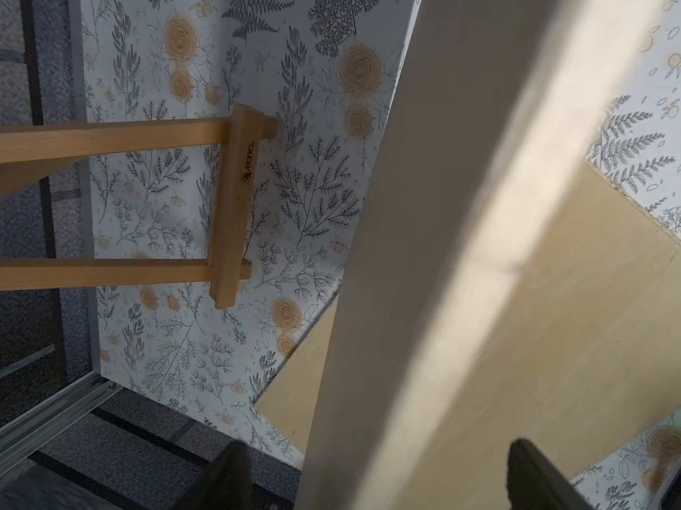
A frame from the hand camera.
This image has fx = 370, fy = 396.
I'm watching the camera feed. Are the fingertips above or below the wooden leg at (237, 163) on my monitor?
The fingertips appear below the wooden leg at (237, 163) in the camera image.
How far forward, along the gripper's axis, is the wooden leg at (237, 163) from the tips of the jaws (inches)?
Depth-wise, along the approach, the wooden leg at (237, 163) lies in front of the fingers by 10.4 in.
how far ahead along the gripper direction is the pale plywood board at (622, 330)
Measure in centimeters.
Ignoring sideways offset, the pale plywood board at (622, 330) is ahead of the fingertips along the gripper's pointing direction by 19.7 cm.
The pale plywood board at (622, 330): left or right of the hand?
The lateral correction needed for the pale plywood board at (622, 330) is to the right.
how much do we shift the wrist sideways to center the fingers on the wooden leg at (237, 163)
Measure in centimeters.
Relative to the jaws, the side-to-side position of the wooden leg at (237, 163) is 12.2 cm to the left.
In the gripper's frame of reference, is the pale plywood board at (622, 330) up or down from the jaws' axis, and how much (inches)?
The up/down offset of the pale plywood board at (622, 330) from the tool axis, in the gripper's own frame, is 4.8 in down.
